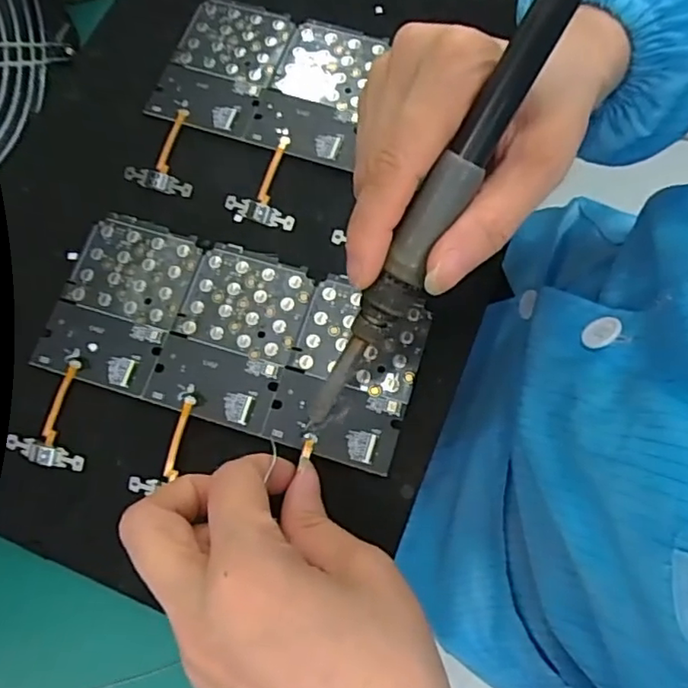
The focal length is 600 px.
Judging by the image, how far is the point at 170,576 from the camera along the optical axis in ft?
0.612

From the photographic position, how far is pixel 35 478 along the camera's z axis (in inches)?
9.94

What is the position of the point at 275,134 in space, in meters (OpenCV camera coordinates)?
(-0.034, -0.104, 0.296)

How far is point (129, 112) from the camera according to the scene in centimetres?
30.8

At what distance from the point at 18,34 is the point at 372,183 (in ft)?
0.681

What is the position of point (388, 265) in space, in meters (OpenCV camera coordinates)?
(0.016, -0.028, 0.209)

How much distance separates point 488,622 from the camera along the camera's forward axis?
13.75 inches

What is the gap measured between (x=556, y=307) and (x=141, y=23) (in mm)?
279

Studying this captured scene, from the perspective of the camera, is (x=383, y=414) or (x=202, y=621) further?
(x=383, y=414)

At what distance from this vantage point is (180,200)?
0.958ft

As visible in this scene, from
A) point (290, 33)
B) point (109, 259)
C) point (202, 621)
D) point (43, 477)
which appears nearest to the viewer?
point (202, 621)

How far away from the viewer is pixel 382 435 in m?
0.253

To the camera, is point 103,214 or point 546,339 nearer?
point 103,214

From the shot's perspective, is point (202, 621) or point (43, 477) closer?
point (202, 621)

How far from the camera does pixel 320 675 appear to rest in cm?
16.6

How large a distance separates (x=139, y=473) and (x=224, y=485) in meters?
0.073

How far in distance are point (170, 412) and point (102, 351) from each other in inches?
1.69

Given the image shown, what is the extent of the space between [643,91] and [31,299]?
28.6 centimetres

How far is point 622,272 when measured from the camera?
1.121 ft

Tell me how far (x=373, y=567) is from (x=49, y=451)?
150 mm

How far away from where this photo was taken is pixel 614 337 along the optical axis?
298 mm

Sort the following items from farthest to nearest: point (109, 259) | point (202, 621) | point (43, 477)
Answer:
point (109, 259)
point (43, 477)
point (202, 621)

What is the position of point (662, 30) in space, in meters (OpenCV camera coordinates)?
(0.128, -0.126, 0.240)
